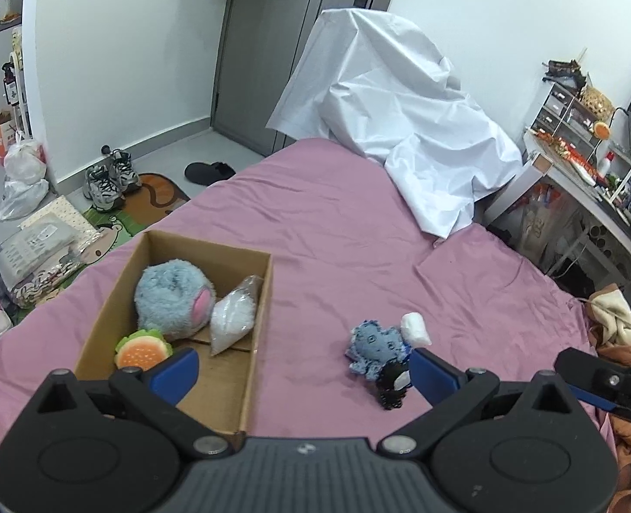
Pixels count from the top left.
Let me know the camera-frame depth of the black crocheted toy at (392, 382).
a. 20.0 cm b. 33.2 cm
b
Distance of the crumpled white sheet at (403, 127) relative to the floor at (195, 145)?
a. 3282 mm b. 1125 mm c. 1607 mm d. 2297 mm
b
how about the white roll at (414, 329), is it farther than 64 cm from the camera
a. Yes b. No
b
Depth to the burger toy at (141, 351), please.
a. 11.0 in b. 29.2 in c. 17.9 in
a
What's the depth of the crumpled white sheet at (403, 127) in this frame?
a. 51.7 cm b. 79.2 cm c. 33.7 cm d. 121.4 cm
b
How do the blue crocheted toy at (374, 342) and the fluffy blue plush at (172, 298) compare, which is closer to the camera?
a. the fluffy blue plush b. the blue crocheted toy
a
